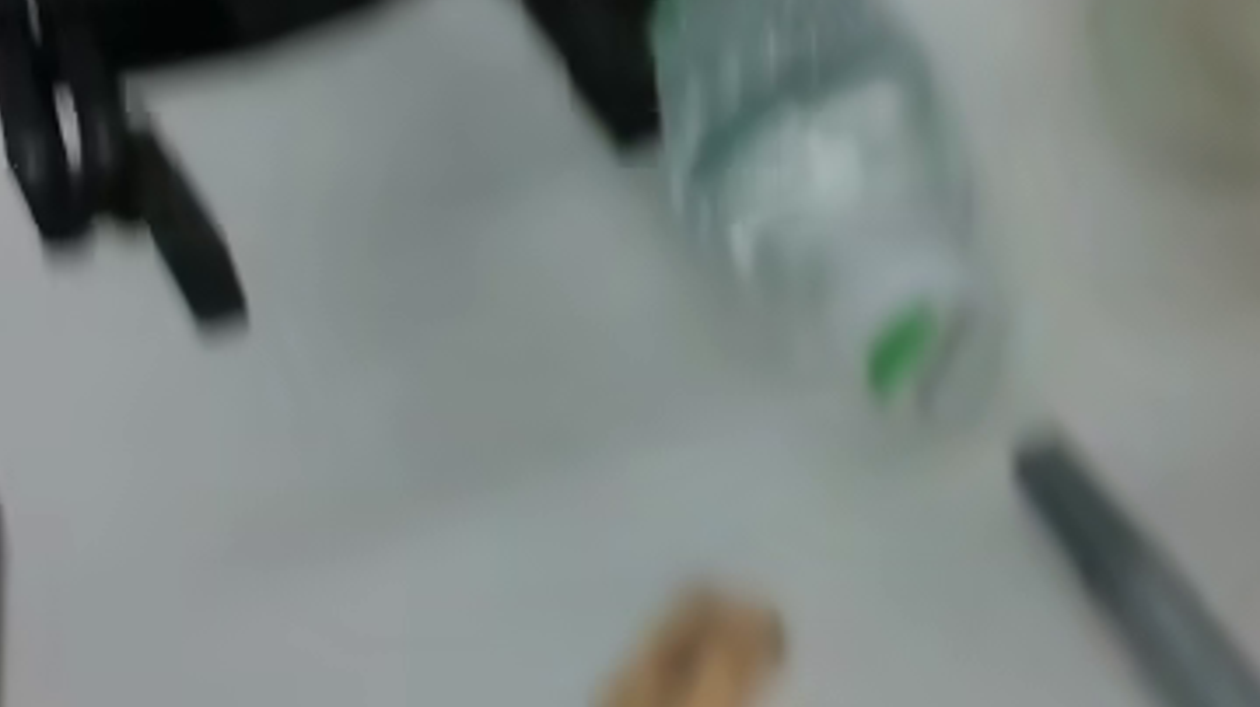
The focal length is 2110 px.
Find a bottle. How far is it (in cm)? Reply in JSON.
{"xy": [813, 162], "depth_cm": 39.5}
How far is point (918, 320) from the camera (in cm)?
37.4
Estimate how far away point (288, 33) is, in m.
0.359
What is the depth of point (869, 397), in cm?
41.5
